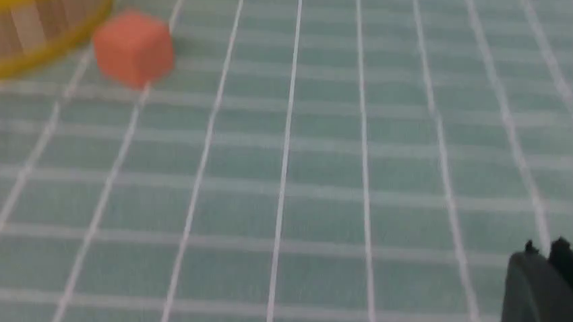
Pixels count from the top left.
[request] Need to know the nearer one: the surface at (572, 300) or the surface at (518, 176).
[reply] the surface at (572, 300)
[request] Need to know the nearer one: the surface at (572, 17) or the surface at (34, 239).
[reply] the surface at (34, 239)
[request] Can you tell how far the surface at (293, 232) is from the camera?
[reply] roughly 325 mm
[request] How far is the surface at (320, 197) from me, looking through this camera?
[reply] roughly 343 mm
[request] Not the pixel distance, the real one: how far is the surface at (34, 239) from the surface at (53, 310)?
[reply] roughly 53 mm
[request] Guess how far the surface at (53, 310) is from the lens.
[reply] roughly 301 mm
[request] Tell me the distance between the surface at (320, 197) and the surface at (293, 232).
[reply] roughly 29 mm
